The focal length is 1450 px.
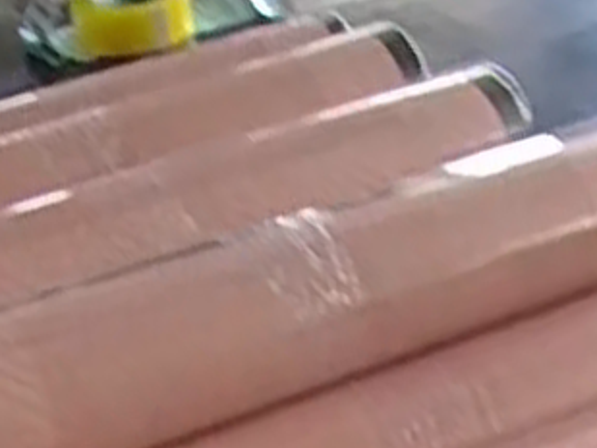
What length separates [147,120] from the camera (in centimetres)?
90.3

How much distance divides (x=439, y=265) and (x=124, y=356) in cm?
18.2

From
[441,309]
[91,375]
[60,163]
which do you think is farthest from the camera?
[60,163]

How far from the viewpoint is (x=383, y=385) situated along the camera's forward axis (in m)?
0.775

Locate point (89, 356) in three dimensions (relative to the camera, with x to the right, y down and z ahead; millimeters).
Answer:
(-104, 66, 716)

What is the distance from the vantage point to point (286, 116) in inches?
35.40

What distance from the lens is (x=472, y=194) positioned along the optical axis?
82.2 cm

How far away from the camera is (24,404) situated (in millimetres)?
699

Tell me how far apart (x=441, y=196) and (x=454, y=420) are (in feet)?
0.421

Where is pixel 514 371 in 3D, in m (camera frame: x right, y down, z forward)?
(0.115, 0.079, 0.787)

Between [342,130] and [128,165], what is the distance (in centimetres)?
13.2

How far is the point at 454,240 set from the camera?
797 millimetres

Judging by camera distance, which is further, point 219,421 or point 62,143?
point 62,143

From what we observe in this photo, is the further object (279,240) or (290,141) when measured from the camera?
(290,141)

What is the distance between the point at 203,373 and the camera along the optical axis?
73.7cm

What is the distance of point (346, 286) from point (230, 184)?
0.129 m

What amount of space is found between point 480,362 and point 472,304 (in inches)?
1.24

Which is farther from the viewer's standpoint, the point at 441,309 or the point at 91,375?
the point at 441,309

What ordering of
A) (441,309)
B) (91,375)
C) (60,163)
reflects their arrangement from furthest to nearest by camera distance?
(60,163) > (441,309) > (91,375)

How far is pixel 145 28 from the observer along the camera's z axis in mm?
1466

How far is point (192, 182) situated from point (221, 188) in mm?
18

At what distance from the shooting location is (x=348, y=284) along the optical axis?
2.508 ft

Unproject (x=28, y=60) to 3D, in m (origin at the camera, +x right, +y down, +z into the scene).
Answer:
(-0.289, -0.175, 1.535)
